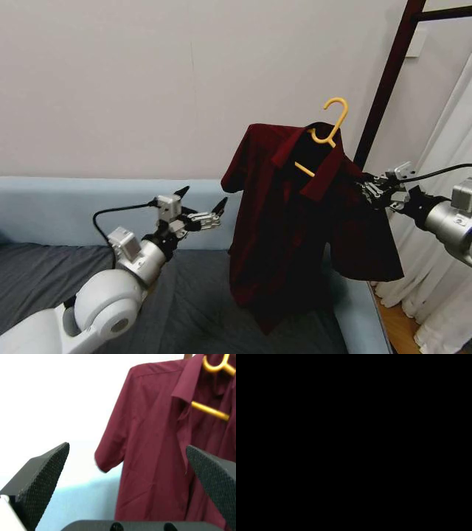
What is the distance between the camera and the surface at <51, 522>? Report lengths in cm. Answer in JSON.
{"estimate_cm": 54.4}
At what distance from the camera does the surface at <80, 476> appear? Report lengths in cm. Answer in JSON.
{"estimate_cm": 57.7}
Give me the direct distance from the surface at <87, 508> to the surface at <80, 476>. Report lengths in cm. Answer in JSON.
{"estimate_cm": 13.3}
